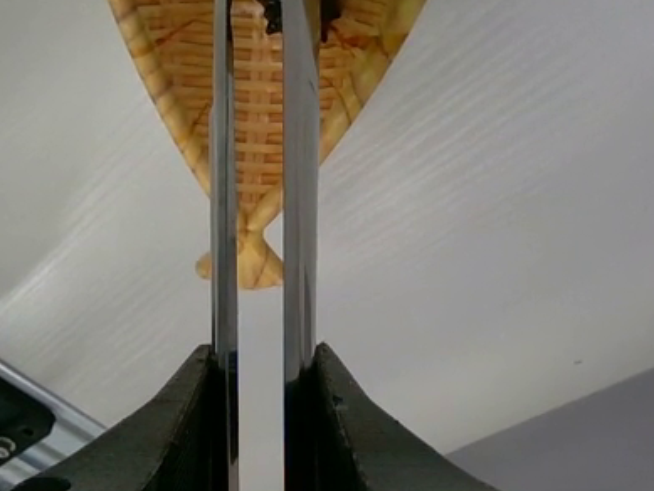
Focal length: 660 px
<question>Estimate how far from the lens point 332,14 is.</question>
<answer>0.202 meters</answer>
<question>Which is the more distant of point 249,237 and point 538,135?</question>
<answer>point 538,135</answer>
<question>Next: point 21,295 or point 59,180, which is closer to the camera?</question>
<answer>point 59,180</answer>
